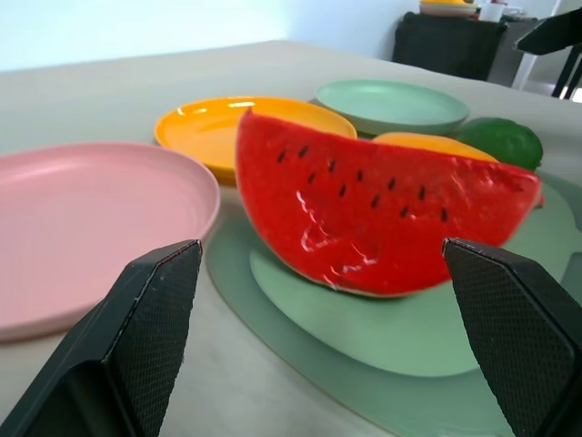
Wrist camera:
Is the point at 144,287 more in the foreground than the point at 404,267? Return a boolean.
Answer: true
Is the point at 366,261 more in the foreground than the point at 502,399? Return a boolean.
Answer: false
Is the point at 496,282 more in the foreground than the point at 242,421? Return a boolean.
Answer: true
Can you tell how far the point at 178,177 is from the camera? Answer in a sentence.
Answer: That's 27cm.
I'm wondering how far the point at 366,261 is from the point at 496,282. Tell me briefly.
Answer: 10cm or so.
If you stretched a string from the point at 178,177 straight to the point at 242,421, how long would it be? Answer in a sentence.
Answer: It comes to 18cm.
